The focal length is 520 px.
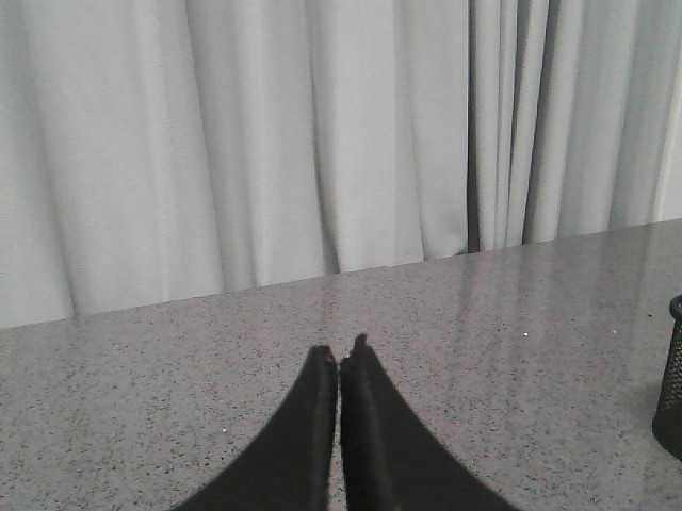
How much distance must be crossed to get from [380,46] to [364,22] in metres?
0.03

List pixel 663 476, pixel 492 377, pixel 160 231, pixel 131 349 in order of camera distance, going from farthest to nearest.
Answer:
1. pixel 160 231
2. pixel 131 349
3. pixel 492 377
4. pixel 663 476

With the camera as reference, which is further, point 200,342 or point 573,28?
point 573,28

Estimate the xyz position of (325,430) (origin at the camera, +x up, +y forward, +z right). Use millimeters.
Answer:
(-30, 80, -2)

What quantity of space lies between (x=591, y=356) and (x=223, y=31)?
48.4cm

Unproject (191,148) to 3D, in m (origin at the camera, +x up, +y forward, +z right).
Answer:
(0.090, 0.547, -0.156)

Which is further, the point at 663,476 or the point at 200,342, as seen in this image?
the point at 200,342

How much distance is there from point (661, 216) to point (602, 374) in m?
0.57

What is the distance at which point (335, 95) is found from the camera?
603 millimetres

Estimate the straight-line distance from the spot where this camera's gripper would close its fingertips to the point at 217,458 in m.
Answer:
0.28

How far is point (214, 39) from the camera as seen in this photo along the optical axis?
545 millimetres

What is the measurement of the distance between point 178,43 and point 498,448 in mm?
451

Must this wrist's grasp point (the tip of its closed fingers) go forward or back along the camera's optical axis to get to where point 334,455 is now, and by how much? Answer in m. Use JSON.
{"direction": "back", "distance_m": 0.025}

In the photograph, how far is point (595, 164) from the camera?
81.9 centimetres

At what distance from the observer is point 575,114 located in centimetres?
77.8

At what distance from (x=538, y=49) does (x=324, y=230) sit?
1.226 ft

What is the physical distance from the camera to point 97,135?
0.54 metres

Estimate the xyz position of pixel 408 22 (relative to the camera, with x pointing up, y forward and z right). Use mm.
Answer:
(251, 627, 79)

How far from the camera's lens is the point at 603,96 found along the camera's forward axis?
30.57 inches

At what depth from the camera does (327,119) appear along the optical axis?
0.62 metres

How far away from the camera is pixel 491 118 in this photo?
2.306ft

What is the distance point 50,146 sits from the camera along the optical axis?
0.52 m

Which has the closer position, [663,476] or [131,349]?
[663,476]

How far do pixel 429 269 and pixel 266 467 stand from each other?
2.181ft

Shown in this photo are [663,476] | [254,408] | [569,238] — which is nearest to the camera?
[663,476]

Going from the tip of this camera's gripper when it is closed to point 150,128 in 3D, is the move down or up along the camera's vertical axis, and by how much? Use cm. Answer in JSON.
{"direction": "up", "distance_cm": 13.9}

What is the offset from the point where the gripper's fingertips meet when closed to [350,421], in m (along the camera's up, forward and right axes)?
(-0.001, -0.021, 0.002)
